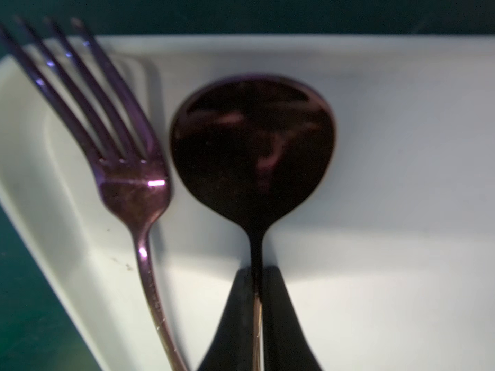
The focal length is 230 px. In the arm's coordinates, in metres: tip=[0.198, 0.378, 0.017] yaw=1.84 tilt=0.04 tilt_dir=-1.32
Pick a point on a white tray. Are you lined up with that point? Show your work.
White tray: pixel (423, 135)
Spot straight below the gripper: (263, 292)
Gap right in the image ≈ 0.045 m
Gap up in the image ≈ 0.063 m
Image right, in the arm's axes = (cos(yaw), sin(yaw)) = (cos(1.84), sin(1.84)) = (-0.266, 0.964)
Image up, in the arm's axes = (-sin(yaw), cos(yaw)) = (-0.964, -0.266)
Move = gap right × image right + gap up × image up = 0.045 × (-0.266, 0.964) + 0.063 × (-0.964, -0.266) = (-0.073, 0.027) m
Goal = tip + move = (0.198, 0.378) + (-0.073, 0.027) = (0.125, 0.405) m
Distance to move = √((-0.073)² + 0.027²) = 0.078 m
Lined up (within 0.02 m)? 0.078 ≥ 0.02, so no
